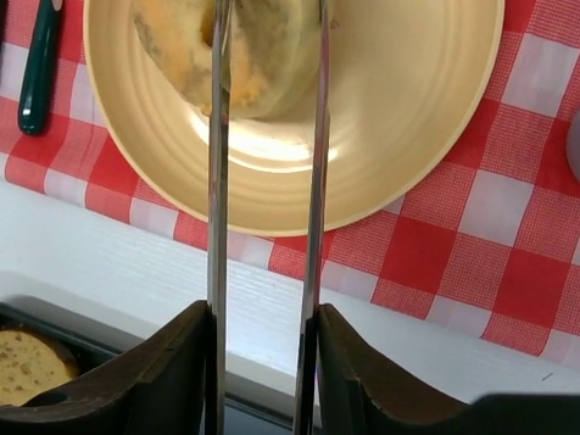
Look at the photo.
[request] If the camera wanted to lean toward the cream plate near x=417, y=85, which way would it lean, right or left?
[A] right [B] left
[reply] [A] right
[request] For the shortest reach from an image edge to the cream plate near x=417, y=85, should the arm enter from the left or right edge?
[A] left [B] right
[reply] [B] right
